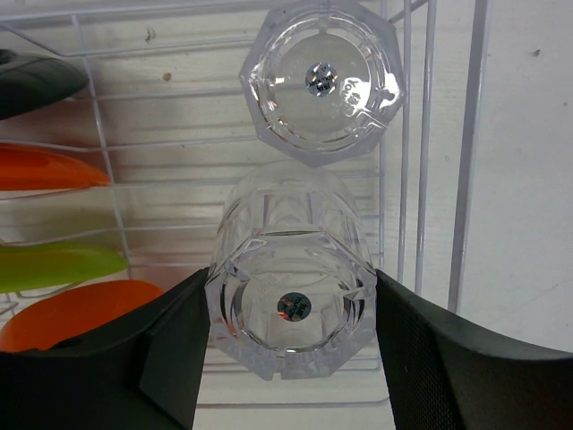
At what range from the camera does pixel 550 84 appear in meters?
0.232

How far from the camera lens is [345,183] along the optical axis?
0.857 feet

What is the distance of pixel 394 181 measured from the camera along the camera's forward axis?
0.259 meters

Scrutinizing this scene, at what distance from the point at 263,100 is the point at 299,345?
99 mm

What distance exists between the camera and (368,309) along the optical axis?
0.136 meters

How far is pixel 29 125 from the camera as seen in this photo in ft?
0.846

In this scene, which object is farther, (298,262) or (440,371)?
(298,262)

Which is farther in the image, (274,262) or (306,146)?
(306,146)

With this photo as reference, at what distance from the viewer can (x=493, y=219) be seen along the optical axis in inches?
10.40

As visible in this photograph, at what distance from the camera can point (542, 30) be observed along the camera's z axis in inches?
8.75

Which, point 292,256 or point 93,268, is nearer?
point 292,256

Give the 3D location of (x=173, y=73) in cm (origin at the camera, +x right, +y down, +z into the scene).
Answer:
(-8.3, -10.2, 24.2)

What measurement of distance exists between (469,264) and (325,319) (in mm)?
187

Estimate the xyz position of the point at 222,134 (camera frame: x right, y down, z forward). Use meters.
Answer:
(-0.052, -0.062, 0.255)

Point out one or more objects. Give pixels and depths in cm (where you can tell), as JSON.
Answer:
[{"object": "clear glass cup", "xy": [291, 296]}, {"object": "plates", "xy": [54, 265], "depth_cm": 18.4}, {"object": "orange cup", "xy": [72, 313], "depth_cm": 20.7}]

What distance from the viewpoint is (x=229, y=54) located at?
23.6cm

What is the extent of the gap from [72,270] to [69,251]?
22 mm

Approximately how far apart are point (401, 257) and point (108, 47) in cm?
26.1
